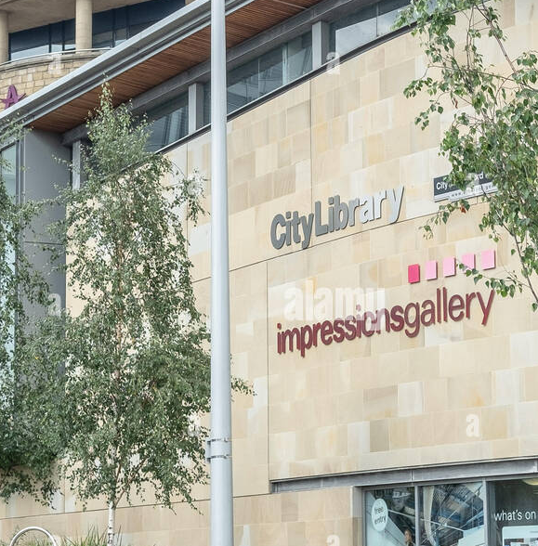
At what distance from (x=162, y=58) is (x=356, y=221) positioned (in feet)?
29.2

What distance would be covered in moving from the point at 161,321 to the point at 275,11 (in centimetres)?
732

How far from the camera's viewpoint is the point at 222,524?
1432cm

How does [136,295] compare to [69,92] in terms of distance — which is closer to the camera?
[136,295]

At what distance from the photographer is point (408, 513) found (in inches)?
934

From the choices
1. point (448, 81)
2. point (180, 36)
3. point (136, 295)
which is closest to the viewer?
point (448, 81)

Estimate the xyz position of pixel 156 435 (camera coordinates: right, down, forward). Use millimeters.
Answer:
(-1829, 2655, 24407)

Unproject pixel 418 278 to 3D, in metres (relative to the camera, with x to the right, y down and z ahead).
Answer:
(2.38, 0.08, 23.84)

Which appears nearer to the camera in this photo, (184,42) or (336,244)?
(336,244)

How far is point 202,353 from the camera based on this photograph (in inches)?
1008

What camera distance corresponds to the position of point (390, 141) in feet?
81.3

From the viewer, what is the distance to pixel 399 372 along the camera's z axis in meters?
24.1

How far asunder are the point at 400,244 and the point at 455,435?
3373 mm

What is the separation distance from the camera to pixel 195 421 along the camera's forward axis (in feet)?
91.0

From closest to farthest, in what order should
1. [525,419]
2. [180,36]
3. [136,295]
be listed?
[525,419]
[136,295]
[180,36]

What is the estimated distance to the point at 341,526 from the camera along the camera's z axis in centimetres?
2488

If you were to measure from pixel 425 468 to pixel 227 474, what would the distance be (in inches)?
373

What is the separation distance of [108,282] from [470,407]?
6625 millimetres

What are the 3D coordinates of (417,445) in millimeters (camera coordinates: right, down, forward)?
(2348, 2722, 23531)

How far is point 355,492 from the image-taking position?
24746mm

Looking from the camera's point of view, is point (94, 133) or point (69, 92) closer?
point (94, 133)

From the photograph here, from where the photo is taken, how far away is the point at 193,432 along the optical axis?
25585 mm

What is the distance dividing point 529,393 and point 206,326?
21.0 ft
